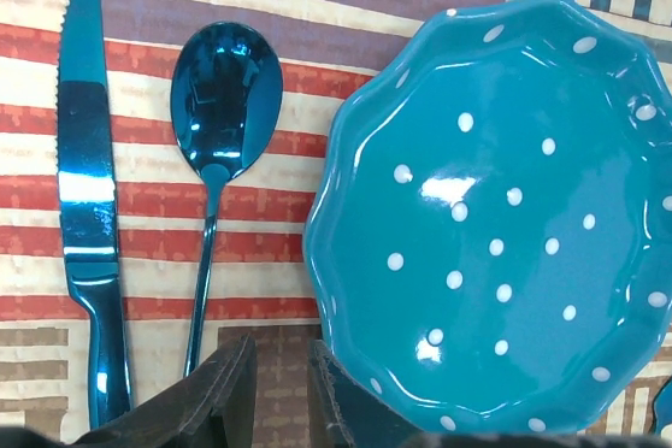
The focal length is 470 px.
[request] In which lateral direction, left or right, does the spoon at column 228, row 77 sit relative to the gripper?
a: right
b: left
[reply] b
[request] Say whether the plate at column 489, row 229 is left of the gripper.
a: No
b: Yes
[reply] a
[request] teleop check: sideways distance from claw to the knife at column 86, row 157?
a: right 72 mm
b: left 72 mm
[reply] b
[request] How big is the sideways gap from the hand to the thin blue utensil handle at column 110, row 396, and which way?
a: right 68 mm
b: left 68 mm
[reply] b
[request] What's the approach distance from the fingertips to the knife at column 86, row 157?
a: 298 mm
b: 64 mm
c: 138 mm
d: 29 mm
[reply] b
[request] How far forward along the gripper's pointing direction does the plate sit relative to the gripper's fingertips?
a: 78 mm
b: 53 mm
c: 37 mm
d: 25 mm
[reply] a
